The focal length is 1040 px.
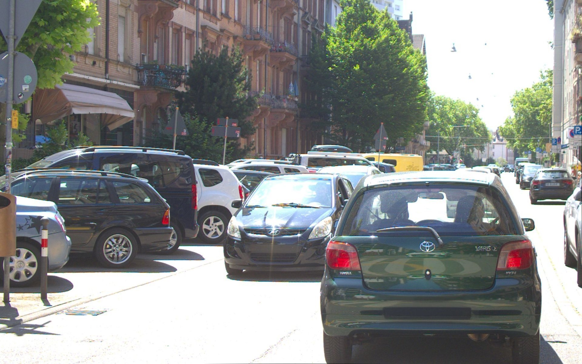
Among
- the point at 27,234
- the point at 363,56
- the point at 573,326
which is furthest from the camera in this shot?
the point at 363,56

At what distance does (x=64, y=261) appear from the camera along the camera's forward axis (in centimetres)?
1339

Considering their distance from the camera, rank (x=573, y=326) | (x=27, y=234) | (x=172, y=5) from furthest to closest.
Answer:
1. (x=172, y=5)
2. (x=27, y=234)
3. (x=573, y=326)

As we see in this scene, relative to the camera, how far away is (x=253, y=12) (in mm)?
59809

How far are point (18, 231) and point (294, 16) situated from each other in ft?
194

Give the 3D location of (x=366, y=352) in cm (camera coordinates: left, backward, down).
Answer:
(-57, -755, 126)

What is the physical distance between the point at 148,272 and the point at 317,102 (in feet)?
202

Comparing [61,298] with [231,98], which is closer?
[61,298]

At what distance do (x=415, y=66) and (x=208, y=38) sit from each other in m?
25.5

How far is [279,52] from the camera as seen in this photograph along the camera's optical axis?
6283cm

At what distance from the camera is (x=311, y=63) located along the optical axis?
6945 centimetres

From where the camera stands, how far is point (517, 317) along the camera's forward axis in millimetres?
7109

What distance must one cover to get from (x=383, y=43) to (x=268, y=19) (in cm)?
1125

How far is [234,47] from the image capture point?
179 ft

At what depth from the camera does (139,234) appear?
1593cm

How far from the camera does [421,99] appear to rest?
241 ft

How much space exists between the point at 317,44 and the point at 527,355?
2752 inches

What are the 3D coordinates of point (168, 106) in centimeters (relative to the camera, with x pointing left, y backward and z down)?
(500, -4327, -299)

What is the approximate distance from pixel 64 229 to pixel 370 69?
2263 inches

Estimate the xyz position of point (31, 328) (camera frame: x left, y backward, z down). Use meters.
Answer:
(2.58, -10.40, 1.49)

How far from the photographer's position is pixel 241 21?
5646cm

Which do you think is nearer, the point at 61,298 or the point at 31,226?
the point at 31,226

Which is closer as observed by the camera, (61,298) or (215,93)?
(61,298)
